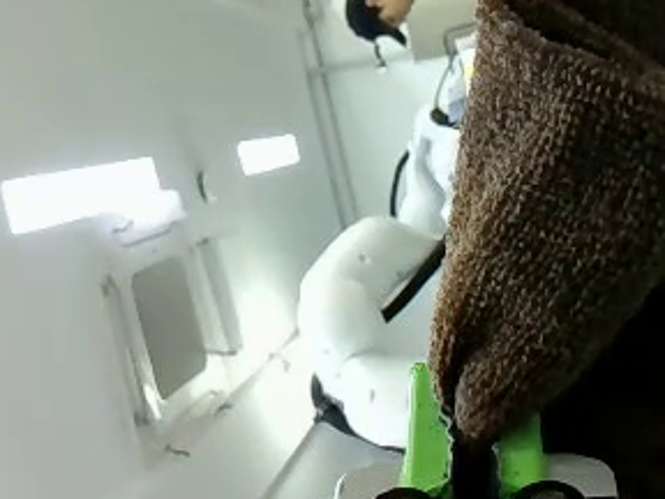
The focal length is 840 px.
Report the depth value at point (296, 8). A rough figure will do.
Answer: 5.8 metres.
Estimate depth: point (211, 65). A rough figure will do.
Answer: 4.2 metres.
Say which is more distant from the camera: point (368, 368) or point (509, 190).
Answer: Point (368, 368).
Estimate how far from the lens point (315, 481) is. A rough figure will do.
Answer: 4.2 metres.
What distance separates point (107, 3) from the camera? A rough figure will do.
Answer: 3.2 metres.
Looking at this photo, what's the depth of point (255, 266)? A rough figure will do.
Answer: 4.2 metres.
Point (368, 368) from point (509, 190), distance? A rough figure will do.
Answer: 0.9 metres.
